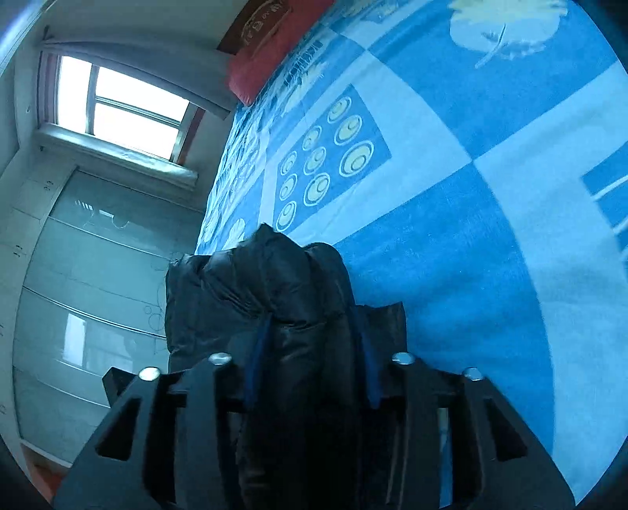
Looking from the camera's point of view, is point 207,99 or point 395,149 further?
point 207,99

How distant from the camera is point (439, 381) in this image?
68 mm

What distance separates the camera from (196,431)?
0.144 feet

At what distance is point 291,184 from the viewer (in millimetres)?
282

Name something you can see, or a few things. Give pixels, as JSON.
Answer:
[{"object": "bright window", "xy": [121, 110]}, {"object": "jacket", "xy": [271, 290]}]

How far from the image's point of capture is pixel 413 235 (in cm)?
12.9

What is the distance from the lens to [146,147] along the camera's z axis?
1608mm

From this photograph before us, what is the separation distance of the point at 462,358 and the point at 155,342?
81.29 inches

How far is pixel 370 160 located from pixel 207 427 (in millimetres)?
186

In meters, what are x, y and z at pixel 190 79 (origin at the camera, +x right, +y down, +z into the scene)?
(-0.740, -1.042, 1.027)

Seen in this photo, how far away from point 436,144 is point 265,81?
1.002 m

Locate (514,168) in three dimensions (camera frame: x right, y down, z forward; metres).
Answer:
(0.094, -0.041, 0.081)

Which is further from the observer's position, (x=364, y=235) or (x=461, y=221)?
(x=364, y=235)

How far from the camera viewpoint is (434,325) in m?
0.105

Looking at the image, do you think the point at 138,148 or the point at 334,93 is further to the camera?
the point at 138,148

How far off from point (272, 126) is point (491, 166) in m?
0.465

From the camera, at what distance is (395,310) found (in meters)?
0.120

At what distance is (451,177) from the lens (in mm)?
113
